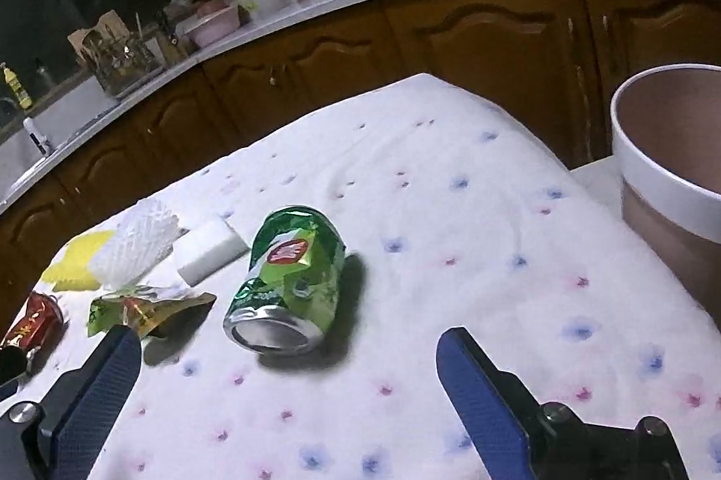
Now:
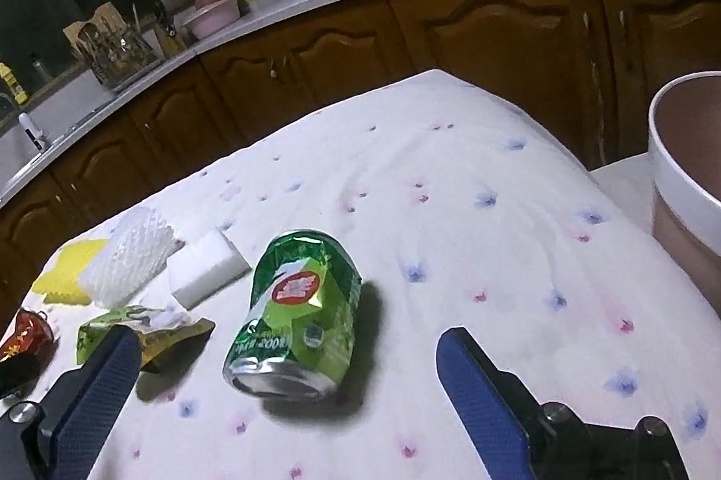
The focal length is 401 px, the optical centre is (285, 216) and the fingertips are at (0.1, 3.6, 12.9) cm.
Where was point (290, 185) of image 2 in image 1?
[285, 178]
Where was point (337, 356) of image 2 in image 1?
[323, 307]
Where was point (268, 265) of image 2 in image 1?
[264, 238]
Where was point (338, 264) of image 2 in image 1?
[324, 232]
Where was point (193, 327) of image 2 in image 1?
[196, 299]
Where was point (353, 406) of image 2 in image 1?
[338, 356]
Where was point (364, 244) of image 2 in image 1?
[351, 223]
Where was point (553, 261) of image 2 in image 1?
[517, 231]
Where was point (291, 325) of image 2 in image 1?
[282, 279]
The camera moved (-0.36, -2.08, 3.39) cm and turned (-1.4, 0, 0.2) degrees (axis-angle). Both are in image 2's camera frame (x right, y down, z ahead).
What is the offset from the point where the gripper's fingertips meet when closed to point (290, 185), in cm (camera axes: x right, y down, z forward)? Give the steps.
Match in image 1: (285, 178)
Lens distortion: small
With the camera's turn undone = (285, 178) rotated by (1.4, 0, -0.2) degrees = (285, 168)
Disparity in y = 168 - 185 = -17 px
Pixels from centre = 168 - 216 = -48 px
Depth = (focal length * move down - pixels from centre * move ahead) / disparity = (401 * (-2.08) - (-48) * 3.39) / (-17) = (-834.08 - (-162.72)) / (-17) = -671.36 / (-17) = 39.5 cm
Right of the camera = (x - centre x) * depth / focal length = (290 - 285) * 39.5 / 401 = 0.5 cm
Down from the camera = (y - centre y) * depth / focal length = (185 - 216) * 39.5 / 401 = -3.1 cm
Offset = (right, down, depth) - fingertips = (0.5, -3.1, 39.5) - (0.1, 3.6, 12.9) = (0.4, -6.7, 26.6) cm
If I closed now, would that point be between the fingertips? no
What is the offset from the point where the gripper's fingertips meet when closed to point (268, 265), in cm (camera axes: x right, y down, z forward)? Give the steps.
Match in image 1: (264, 238)
Lens distortion: small
With the camera's turn undone = (264, 238) rotated by (1.4, 0, -0.2) degrees = (264, 228)
Disparity in y = 228 - 265 = -37 px
Pixels from centre = 228 - 216 = 12 px
Depth = (focal length * move down - pixels from centre * move ahead) / disparity = (401 * (-2.08) - 12 * 3.39) / (-37) = (-834.08 - 40.68) / (-37) = -874.76 / (-37) = 23.6 cm
Right of the camera = (x - centre x) * depth / focal length = (268 - 285) * 23.6 / 401 = -1.0 cm
Down from the camera = (y - centre y) * depth / focal length = (265 - 216) * 23.6 / 401 = 2.9 cm
Offset = (right, down, depth) - fingertips = (-1.0, 2.9, 23.6) - (0.1, 3.6, 12.9) = (-1.1, -0.7, 10.7) cm
If I closed now, would that point be between the fingertips? no
